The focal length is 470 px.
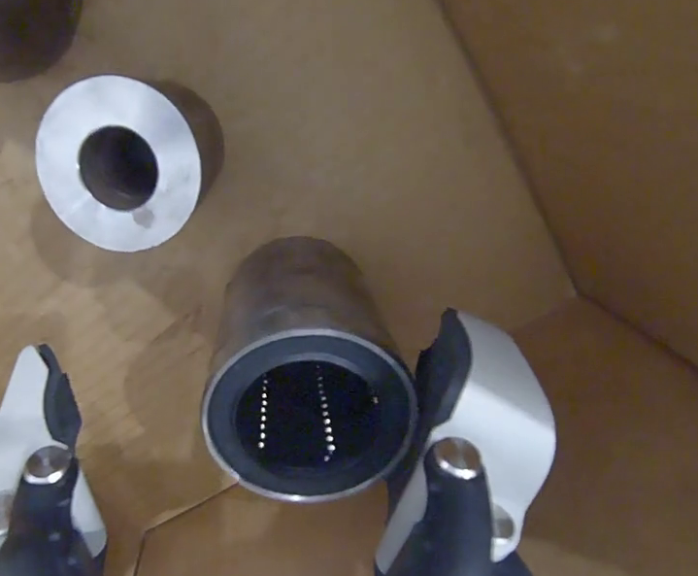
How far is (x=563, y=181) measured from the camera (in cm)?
14.3

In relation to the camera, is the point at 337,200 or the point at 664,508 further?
the point at 337,200

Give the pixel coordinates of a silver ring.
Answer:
(121,162)

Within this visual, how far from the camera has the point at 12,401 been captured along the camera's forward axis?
0.09 m

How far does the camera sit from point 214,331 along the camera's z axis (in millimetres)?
168

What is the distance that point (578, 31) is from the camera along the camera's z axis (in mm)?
98

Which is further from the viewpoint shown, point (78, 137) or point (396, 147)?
point (396, 147)

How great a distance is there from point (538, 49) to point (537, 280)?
0.09 metres

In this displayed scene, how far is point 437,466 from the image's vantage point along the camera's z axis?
8.3cm

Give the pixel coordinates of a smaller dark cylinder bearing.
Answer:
(309,415)

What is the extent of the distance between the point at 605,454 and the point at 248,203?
5.00 inches

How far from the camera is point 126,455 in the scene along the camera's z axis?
0.18 metres

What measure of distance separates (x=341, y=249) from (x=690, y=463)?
4.39 inches

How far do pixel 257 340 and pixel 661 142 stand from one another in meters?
0.09

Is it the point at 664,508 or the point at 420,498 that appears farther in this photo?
the point at 664,508

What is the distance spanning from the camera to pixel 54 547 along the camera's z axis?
2.39 inches

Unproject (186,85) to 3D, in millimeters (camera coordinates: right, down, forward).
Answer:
(-49, -61, 137)

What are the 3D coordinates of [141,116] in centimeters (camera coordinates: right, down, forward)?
(-4.4, -3.7, 9.5)

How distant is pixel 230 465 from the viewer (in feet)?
0.36
